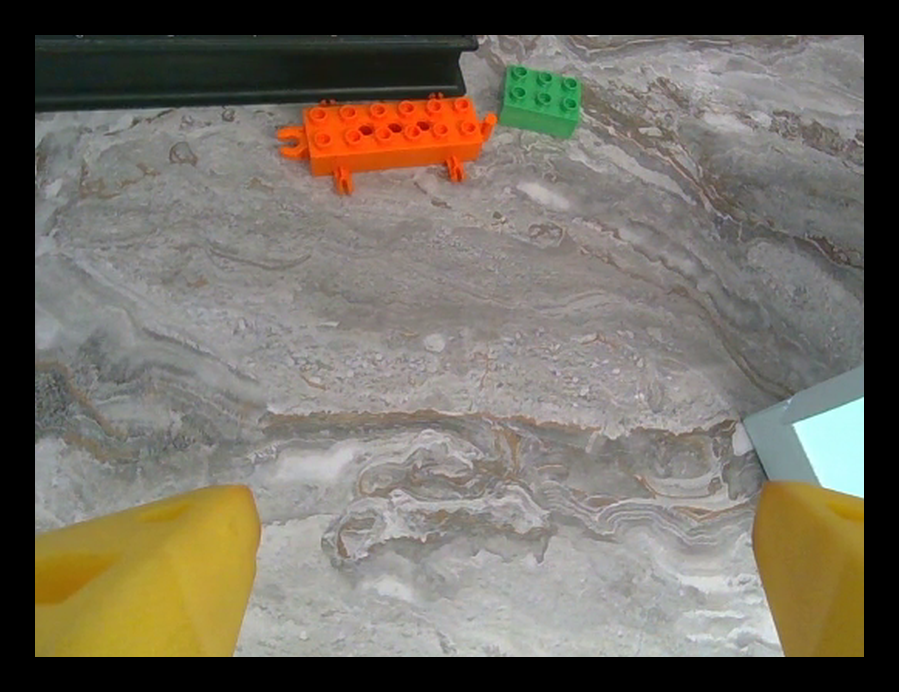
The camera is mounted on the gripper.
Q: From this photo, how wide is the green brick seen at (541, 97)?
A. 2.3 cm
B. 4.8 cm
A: B
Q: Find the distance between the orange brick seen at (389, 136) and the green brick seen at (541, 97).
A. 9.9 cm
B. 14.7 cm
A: A
